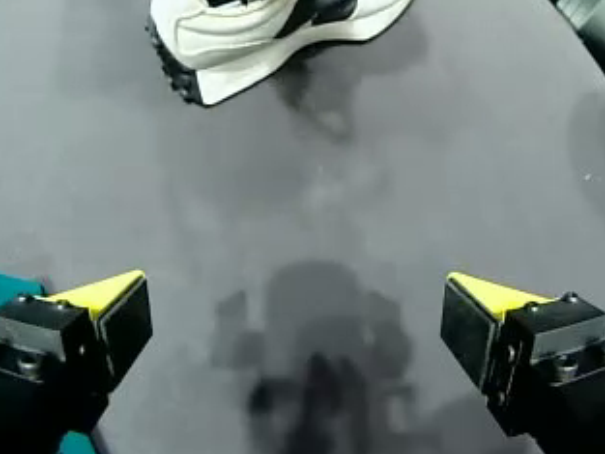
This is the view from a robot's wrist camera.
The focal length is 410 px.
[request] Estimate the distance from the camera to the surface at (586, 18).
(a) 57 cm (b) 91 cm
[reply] (a)
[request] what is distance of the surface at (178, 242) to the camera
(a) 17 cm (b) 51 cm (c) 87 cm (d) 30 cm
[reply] (d)
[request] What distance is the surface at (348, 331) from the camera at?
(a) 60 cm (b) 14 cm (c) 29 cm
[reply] (c)
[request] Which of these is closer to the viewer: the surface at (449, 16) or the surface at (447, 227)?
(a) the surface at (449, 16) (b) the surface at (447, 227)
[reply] (b)
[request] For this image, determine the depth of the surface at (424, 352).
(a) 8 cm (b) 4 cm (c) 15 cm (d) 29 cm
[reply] (d)
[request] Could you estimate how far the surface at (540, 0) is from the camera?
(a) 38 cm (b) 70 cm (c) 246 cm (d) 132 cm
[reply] (a)
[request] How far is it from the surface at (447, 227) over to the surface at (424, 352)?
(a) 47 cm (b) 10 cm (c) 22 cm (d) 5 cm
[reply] (b)
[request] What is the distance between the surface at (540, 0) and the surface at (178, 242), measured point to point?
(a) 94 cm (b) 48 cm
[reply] (b)
